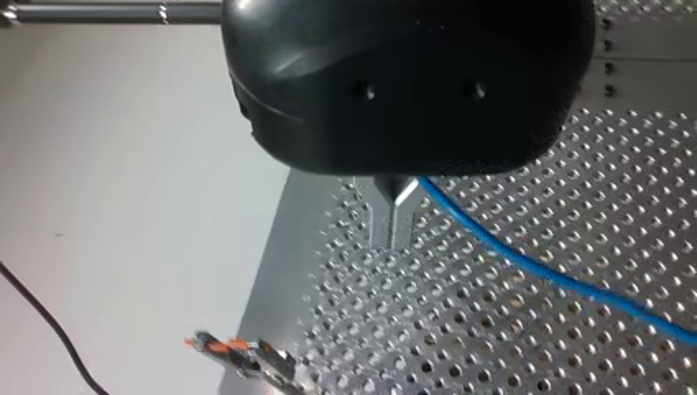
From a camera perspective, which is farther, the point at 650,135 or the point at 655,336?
the point at 650,135

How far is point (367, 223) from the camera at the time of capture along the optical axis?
431 mm

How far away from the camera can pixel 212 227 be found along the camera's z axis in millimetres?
475

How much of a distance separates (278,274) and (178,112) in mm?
259

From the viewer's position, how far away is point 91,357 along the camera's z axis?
16.89 inches

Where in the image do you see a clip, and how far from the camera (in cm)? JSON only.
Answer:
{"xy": [239, 354], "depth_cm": 24.2}

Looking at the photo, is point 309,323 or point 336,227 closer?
point 309,323

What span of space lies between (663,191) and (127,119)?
0.547m

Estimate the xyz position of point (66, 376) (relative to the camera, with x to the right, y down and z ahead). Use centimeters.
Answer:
(-24.8, 14.0, 43.2)

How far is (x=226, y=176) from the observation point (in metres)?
0.505

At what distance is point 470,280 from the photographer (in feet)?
1.283

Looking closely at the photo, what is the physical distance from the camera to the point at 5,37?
0.702 metres

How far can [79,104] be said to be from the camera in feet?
1.976

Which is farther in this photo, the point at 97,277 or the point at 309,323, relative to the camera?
the point at 97,277

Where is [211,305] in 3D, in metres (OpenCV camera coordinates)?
(-0.124, 0.080, 0.433)

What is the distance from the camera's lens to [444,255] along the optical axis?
405 millimetres

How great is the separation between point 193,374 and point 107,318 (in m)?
0.105

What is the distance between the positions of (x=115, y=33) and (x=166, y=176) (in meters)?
0.274
